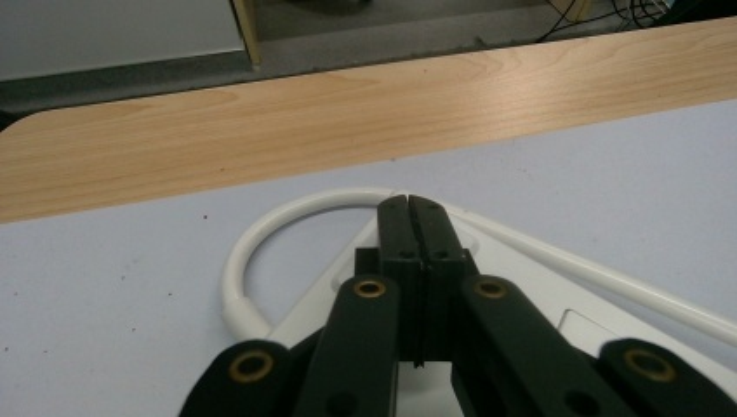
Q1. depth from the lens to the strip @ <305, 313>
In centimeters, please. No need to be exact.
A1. 10 cm

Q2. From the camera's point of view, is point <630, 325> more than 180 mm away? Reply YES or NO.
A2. NO

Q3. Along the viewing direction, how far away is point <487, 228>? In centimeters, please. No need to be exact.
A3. 14 cm

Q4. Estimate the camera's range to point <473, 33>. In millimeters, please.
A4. 1378 mm

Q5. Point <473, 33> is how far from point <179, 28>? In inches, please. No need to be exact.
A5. 39 in

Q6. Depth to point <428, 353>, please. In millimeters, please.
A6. 78 mm

